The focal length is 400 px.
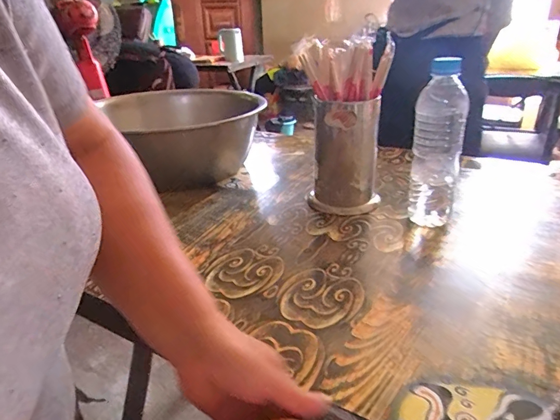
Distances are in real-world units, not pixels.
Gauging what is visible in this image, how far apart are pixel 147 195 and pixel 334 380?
8.78 inches

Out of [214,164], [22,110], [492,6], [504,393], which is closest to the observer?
[22,110]

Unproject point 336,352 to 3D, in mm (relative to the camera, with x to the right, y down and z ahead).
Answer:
(53, 132, 369)

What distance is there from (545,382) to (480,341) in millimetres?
57

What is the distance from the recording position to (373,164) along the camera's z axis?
0.662 m

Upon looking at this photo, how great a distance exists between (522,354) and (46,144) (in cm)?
41.1

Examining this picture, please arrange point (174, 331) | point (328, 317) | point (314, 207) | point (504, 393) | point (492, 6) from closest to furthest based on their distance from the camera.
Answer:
point (174, 331) → point (504, 393) → point (328, 317) → point (314, 207) → point (492, 6)

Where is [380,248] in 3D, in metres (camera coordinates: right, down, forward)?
(0.135, 0.051, 0.535)

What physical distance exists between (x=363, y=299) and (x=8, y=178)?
0.351 metres

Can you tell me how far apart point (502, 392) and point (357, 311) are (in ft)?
0.472

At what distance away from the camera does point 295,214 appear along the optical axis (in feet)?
2.100

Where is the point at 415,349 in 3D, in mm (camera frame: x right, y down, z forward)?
(126, 129, 370)

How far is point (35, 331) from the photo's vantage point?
192 millimetres

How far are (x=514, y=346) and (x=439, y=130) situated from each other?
0.277 m

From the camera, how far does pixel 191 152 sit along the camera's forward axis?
75.9cm

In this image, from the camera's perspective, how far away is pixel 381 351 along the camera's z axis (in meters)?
0.369

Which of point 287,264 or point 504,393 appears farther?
point 287,264

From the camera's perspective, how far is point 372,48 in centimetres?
53.5

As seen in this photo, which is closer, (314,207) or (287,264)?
(287,264)

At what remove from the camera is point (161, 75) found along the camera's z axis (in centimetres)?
244.8

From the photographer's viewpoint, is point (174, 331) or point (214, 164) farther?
point (214, 164)

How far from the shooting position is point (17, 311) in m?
0.181

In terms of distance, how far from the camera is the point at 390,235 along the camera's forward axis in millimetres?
566
